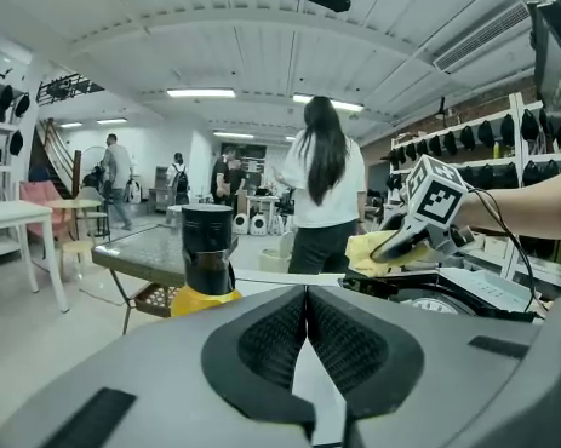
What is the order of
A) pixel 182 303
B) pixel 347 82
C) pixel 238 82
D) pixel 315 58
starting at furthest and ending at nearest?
pixel 238 82 → pixel 347 82 → pixel 315 58 → pixel 182 303

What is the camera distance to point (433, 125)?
84.44 inches

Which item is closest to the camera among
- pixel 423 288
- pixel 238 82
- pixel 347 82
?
pixel 423 288

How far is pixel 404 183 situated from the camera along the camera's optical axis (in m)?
2.229

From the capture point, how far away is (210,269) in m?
0.114

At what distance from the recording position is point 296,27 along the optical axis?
125.5 cm

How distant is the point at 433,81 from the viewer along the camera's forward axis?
1699mm

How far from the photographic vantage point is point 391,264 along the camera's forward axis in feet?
0.940

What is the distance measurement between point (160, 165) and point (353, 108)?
4832 mm

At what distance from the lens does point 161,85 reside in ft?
9.300

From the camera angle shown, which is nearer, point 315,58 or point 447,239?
point 447,239

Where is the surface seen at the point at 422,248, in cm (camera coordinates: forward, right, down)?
(25.1, 23.0, 4.8)

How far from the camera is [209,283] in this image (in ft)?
0.382

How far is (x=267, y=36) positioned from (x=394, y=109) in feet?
9.710

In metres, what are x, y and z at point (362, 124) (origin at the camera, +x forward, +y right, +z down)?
(3.743, 1.981, -2.413)

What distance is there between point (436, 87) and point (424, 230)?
3.514 meters

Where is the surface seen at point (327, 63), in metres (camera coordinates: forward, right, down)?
(2.024, 0.646, -2.359)

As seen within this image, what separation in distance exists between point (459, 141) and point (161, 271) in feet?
8.432

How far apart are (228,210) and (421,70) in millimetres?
3266

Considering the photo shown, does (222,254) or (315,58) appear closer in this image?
(222,254)

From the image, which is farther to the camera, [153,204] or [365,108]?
[153,204]

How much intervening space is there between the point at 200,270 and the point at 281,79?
3.613 m

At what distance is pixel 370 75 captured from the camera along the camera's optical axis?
207.6 centimetres
